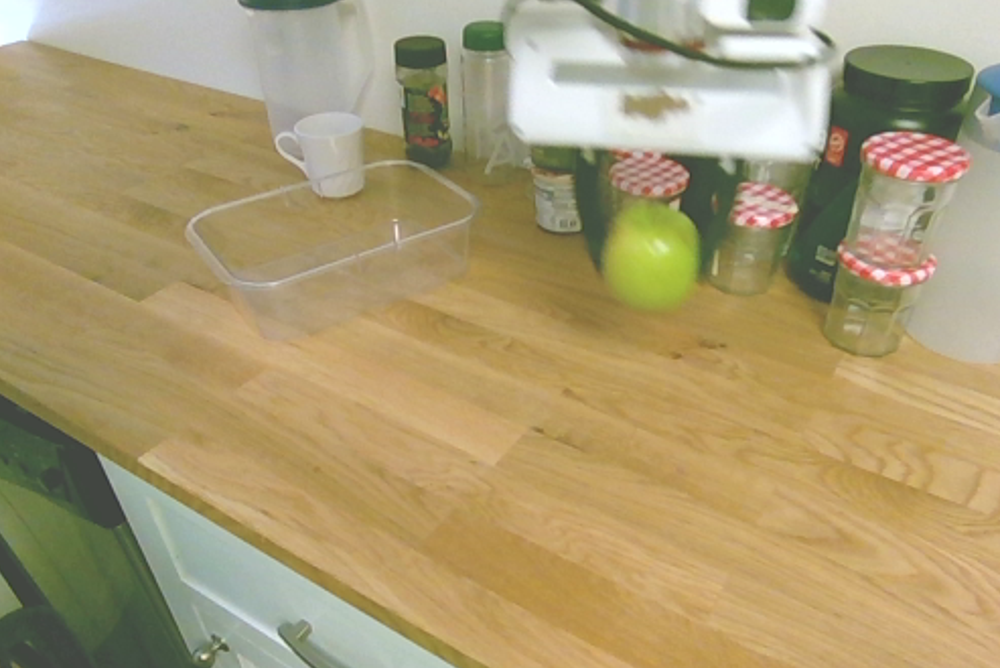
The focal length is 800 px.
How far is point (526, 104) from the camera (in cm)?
52.2
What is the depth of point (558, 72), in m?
0.507
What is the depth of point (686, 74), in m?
0.488
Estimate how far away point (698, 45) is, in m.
0.469
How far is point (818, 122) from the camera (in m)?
0.479
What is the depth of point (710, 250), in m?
0.553
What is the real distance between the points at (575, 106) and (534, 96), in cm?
2.7
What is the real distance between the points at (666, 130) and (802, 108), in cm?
8.2
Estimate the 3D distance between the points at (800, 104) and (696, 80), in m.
0.063
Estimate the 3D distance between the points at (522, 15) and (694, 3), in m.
0.117
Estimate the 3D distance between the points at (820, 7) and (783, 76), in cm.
4.4
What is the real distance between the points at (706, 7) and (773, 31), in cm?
4.3
